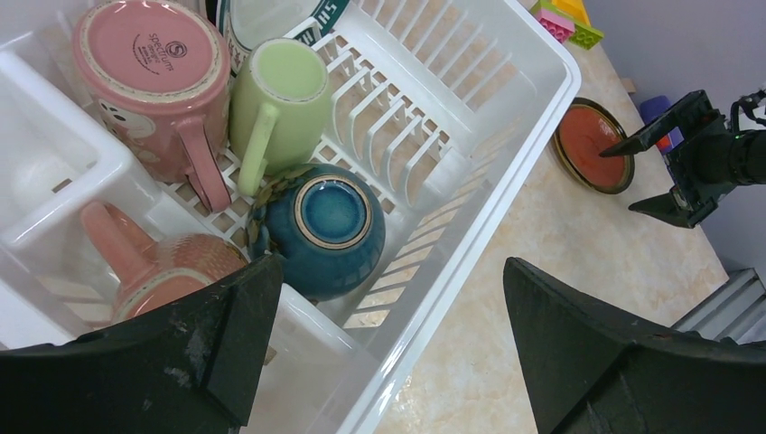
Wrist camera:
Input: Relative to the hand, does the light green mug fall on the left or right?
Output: Left.
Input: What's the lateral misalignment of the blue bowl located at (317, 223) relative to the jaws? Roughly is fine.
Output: 5 cm to the left.
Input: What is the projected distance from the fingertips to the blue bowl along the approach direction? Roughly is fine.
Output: 10 cm.
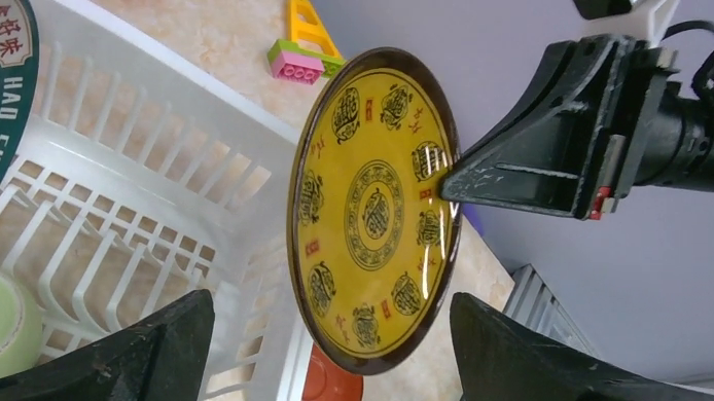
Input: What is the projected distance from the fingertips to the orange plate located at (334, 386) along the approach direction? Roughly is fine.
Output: 10 cm.
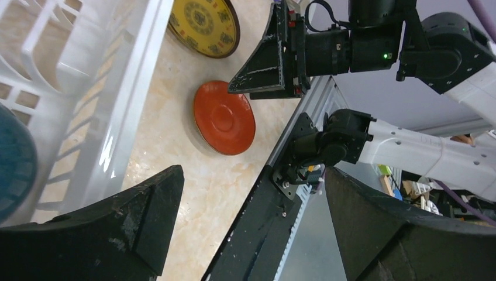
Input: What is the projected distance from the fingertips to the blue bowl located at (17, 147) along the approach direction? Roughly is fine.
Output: 3 cm.
